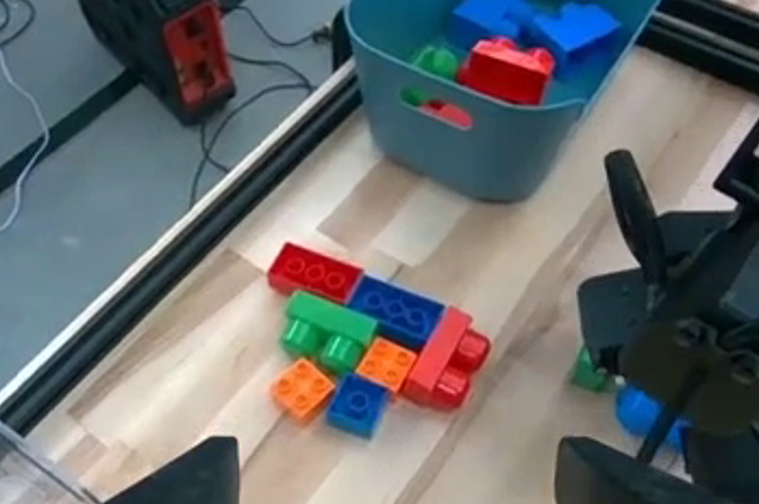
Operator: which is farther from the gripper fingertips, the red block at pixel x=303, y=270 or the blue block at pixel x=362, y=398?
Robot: red block
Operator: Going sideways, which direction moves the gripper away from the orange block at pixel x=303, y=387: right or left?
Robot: right
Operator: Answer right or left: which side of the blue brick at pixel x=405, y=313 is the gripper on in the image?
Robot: left
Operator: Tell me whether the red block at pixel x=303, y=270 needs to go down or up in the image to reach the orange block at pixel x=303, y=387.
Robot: down
